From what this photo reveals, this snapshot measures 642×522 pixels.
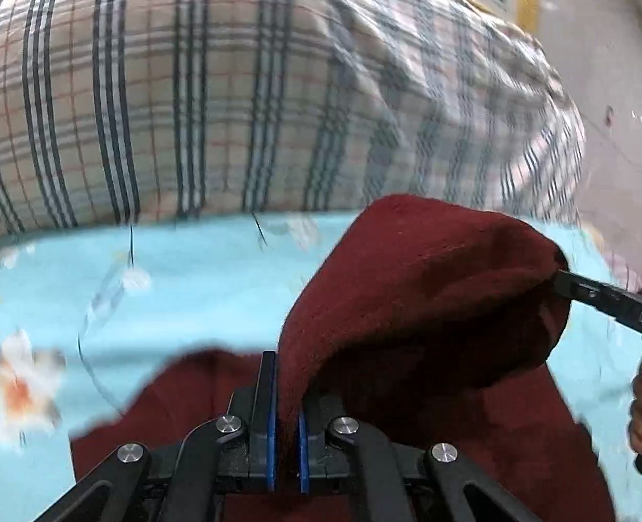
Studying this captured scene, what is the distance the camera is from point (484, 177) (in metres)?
0.474

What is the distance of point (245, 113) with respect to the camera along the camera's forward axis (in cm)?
29.4

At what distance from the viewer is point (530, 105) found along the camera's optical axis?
462 mm

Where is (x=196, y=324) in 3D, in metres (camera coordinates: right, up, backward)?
(-0.109, -0.056, -0.263)

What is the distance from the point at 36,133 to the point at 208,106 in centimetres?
18.7

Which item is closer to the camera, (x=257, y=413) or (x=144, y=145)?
(x=257, y=413)

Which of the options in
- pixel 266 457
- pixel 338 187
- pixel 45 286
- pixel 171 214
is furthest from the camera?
pixel 338 187

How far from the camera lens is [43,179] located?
0.766 feet

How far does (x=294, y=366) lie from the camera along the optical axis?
0.292ft

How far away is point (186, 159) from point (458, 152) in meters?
0.370

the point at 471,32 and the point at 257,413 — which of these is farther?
the point at 471,32

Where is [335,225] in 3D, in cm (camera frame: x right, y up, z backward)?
(1.7, 4.2, -38.2)

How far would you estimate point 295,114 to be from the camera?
31.2cm

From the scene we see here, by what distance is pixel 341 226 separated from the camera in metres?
0.385

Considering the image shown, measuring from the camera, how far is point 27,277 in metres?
0.229

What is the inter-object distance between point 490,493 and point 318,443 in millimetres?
44

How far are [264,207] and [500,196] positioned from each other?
0.424 meters

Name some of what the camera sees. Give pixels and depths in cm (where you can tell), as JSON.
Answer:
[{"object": "flowered blue sheet", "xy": [168, 294], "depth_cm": 27.8}, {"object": "dark red sweater", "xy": [422, 294]}]
